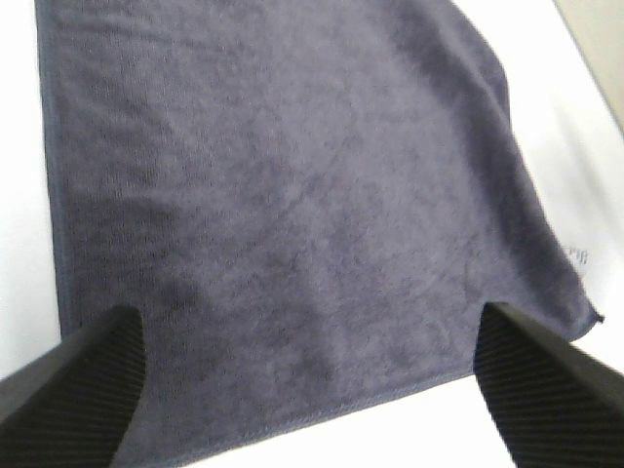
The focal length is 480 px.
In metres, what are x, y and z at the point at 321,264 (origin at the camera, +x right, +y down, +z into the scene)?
(0.006, 0.030, 0.277)

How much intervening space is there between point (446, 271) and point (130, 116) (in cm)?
21.2

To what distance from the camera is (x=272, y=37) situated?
0.313 metres

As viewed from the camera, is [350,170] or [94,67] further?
[350,170]

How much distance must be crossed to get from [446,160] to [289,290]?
16.0 cm

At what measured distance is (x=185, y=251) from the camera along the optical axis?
245 millimetres

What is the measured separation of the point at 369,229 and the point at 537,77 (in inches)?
9.80

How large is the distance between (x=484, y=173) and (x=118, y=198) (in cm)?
25.2

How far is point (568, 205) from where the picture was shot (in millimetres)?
393

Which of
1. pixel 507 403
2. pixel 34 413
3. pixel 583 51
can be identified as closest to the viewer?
pixel 34 413

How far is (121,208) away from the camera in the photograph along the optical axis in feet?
0.782

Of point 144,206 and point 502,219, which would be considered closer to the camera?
point 144,206

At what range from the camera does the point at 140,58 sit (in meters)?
0.268

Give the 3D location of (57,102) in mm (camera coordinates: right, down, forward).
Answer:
(-125, -54, 241)

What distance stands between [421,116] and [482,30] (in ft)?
0.423

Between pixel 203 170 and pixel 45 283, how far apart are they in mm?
94

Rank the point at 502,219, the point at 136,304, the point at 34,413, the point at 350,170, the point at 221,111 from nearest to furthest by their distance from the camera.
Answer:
the point at 34,413 → the point at 136,304 → the point at 221,111 → the point at 350,170 → the point at 502,219

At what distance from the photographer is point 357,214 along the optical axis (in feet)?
0.980

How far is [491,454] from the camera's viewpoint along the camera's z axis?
0.937 ft

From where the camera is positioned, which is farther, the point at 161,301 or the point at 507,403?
the point at 161,301

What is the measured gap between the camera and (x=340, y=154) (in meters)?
0.308

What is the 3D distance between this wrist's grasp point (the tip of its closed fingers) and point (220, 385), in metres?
0.131

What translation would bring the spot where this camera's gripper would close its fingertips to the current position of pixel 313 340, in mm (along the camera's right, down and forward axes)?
(2, 38, 140)

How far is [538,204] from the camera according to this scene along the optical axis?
352mm

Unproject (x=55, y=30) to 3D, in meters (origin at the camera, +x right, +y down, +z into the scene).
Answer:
(-0.132, -0.094, 0.251)

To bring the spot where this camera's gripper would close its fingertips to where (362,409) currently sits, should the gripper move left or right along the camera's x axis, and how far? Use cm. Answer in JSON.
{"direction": "right", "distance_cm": 2.8}

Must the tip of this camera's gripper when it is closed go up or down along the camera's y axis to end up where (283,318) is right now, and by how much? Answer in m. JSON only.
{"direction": "down", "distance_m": 0.025}
